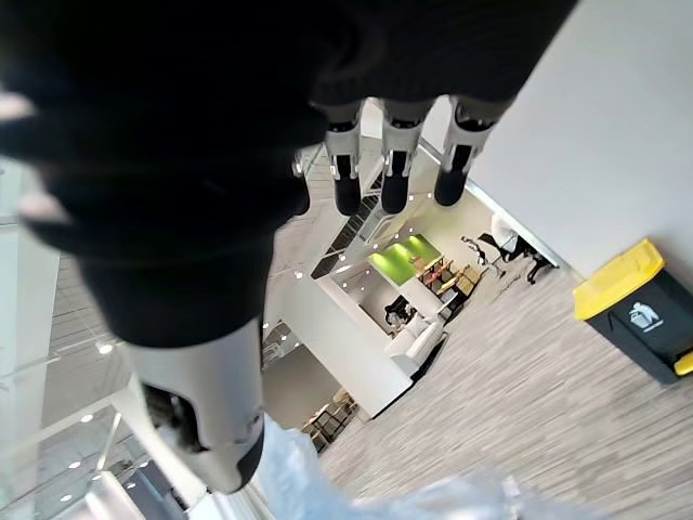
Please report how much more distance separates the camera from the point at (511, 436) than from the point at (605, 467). 0.54 meters
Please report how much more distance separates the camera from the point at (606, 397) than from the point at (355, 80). 1.29 meters
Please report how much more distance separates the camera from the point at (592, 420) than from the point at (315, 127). 1.25 meters
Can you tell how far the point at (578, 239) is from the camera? 1.39 meters
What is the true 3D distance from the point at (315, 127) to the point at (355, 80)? 0.01 meters
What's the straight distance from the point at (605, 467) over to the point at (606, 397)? 0.36 meters
